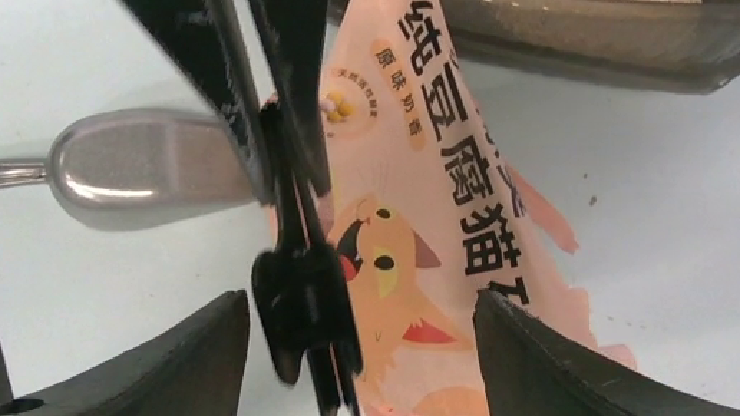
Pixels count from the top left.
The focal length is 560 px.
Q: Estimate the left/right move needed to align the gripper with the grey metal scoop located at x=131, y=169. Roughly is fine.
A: left 145 mm
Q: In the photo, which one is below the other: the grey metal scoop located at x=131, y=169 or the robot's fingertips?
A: the robot's fingertips
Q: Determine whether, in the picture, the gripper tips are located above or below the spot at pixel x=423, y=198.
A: below
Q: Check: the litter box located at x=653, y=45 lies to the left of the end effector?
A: no
